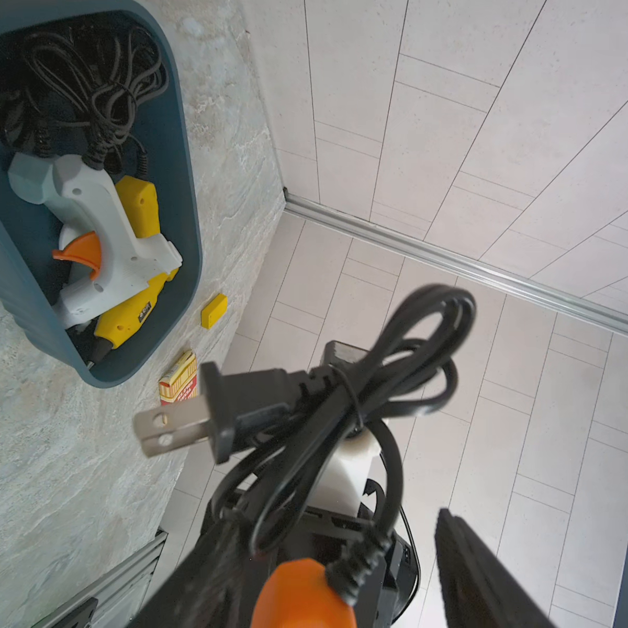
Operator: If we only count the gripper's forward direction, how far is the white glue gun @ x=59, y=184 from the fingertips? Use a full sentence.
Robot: Only counting the approach direction, the white glue gun @ x=59, y=184 is forward of the fingertip plane by 0.154 metres.
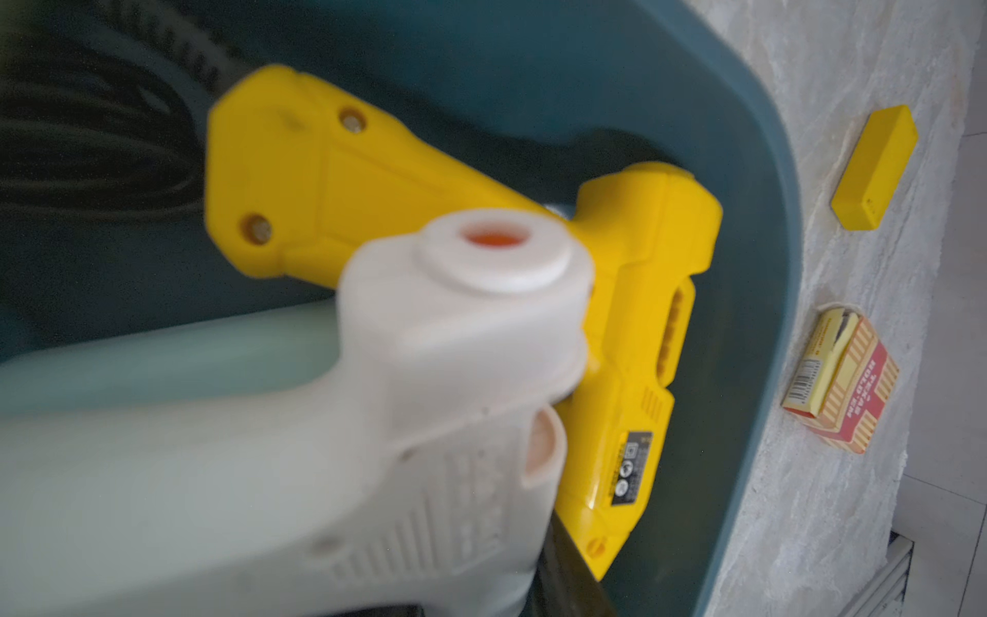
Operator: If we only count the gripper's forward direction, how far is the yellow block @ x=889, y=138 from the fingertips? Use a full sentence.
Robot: Only counting the approach direction, the yellow block @ x=889, y=138 is forward of the fingertip plane by 0.153 metres.
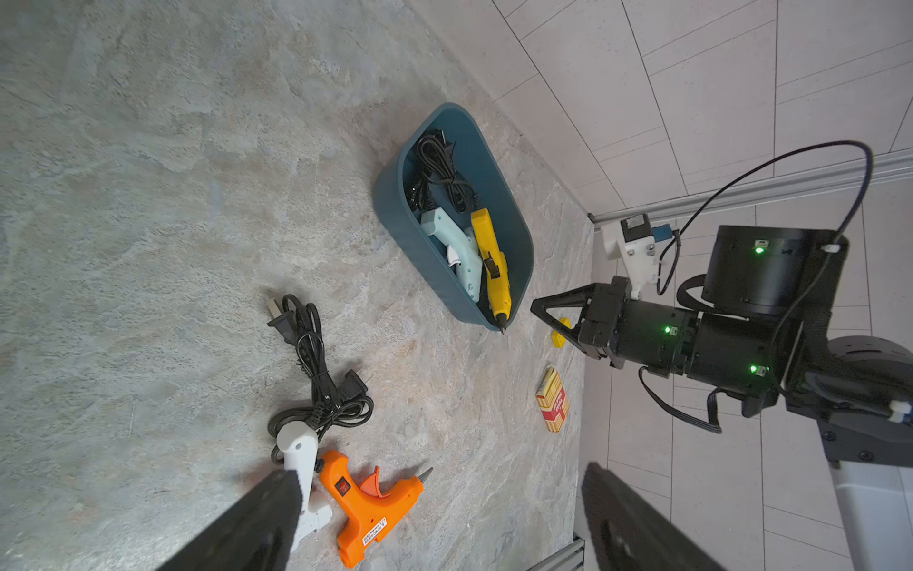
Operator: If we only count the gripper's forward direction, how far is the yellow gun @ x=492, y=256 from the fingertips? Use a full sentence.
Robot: Only counting the approach direction, the yellow gun @ x=492, y=256 is forward of the fingertip plane by 0.361 metres.
